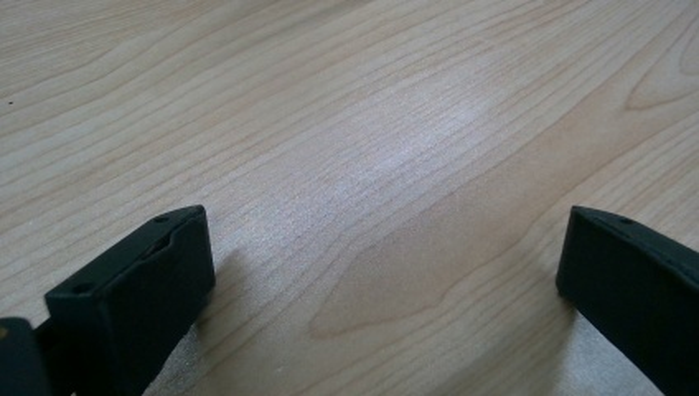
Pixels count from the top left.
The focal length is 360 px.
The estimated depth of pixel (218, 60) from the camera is 133 millimeters.
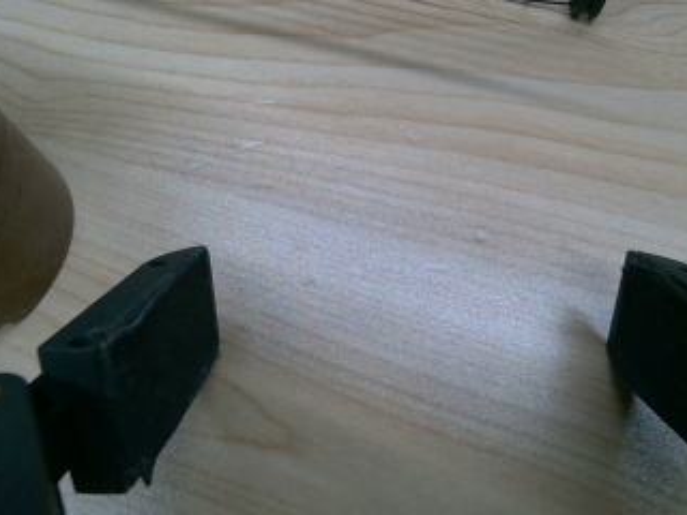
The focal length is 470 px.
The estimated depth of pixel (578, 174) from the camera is 117 millimeters.
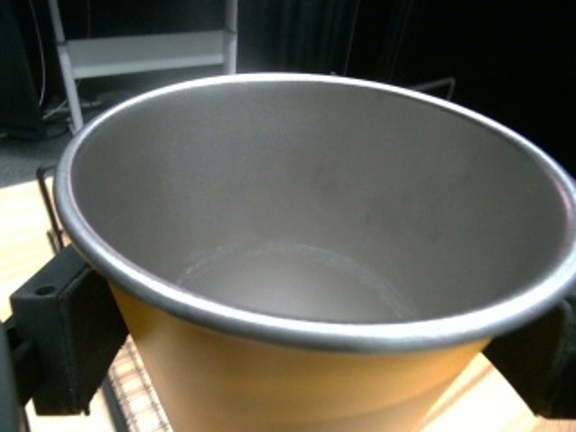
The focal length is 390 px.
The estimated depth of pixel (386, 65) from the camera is 1700 millimeters.
